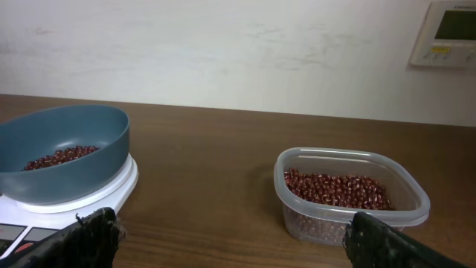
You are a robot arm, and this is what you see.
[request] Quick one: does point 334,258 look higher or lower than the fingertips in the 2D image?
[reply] lower
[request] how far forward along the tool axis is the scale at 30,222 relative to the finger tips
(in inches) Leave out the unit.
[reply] 5.3
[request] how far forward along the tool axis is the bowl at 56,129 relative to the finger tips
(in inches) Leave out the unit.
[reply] 10.2
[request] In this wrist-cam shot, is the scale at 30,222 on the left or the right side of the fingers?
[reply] left
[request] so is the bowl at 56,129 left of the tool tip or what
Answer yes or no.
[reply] yes
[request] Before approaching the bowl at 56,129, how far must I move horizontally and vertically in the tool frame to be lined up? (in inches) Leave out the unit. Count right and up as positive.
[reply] (-10.7, -2.9)
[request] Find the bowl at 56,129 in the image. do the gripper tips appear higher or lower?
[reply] lower
